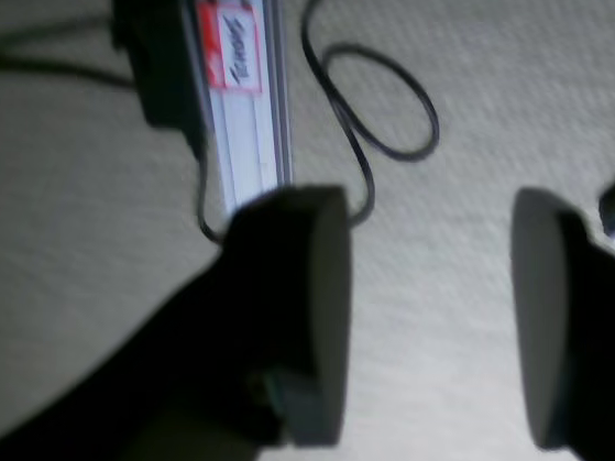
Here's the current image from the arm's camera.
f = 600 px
which is deeper point 431,191 or point 405,18 -> Point 431,191.
which is deeper point 558,119 or point 108,22 -> Point 108,22.
how far apart point 560,157 and point 533,176
(Unit: cm) -> 3.5 centimeters.
In three-dimensional space, how far apart are point 558,119 and point 405,18 in cm? -> 18.0 centimeters.
What's the depth of point 560,157 in this frame in cm? -> 60.4 centimeters.
What's the depth of point 566,146 in this frame in cm? -> 59.5 centimeters.
